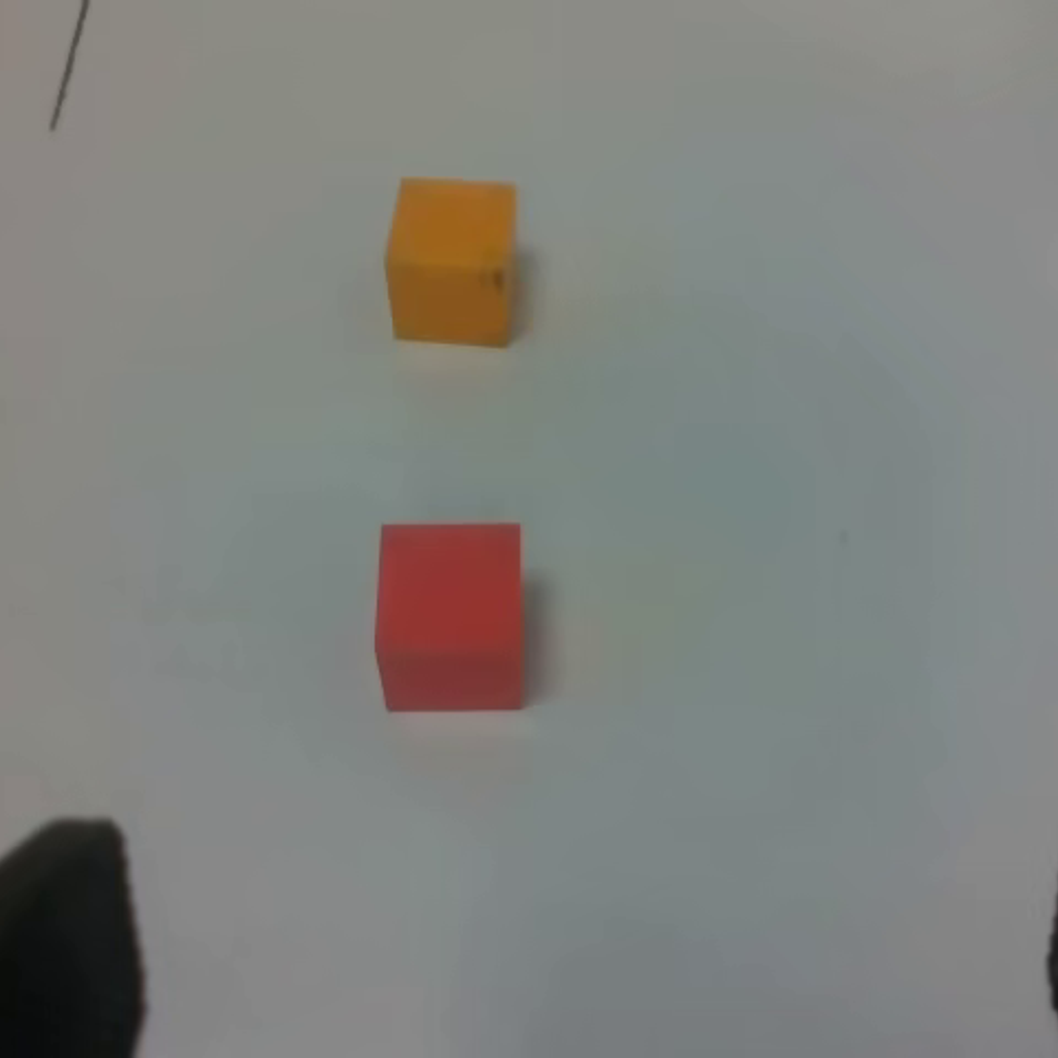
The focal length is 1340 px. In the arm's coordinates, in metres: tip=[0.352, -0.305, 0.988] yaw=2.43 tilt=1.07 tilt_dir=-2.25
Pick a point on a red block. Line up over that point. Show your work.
Red block: at (448, 618)
Where the gripper would land: below the picture
Error right in the picture ~ -0.028 m
Error up in the picture ~ 0.158 m
Picture right, in the arm's axes = (cos(yaw), sin(yaw)) = (cos(2.43), sin(2.43)) = (-0.757, 0.653)
Picture up, in the arm's axes = (-sin(yaw), cos(yaw)) = (-0.653, -0.757)
Move = error right * picture right + error up * picture up = -0.028 * (-0.757, 0.653) + 0.158 * (-0.653, -0.757) = (-0.082, -0.138) m
New position = tip + move = (0.352, -0.305) + (-0.082, -0.138) = (0.270, -0.443) m
Distance to move = sqrt((-0.082)**2 + (-0.138)**2) = 0.161 m
Lined up before moving (within 0.02 m)? 0.161 >= 0.02, so no
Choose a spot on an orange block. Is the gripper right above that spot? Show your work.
Orange block: at (452, 263)
Where the gripper would land: below the picture
Error right in the picture ~ -0.029 m
Error up in the picture ~ 0.296 m
Picture right, in the arm's axes = (cos(yaw), sin(yaw)) = (cos(2.43), sin(2.43)) = (-0.757, 0.653)
Picture up, in the arm's axes = (-sin(yaw), cos(yaw)) = (-0.653, -0.757)
Move = error right * picture right + error up * picture up = -0.029 * (-0.757, 0.653) + 0.296 * (-0.653, -0.757) = (-0.171, -0.243) m
New position = tip + move = (0.352, -0.305) + (-0.171, -0.243) = (0.181, -0.548) m
Distance to move = sqrt((-0.171)**2 + (-0.243)**2) = 0.297 m
Lined up (within 0.02 m)? 0.297 >= 0.02, so no
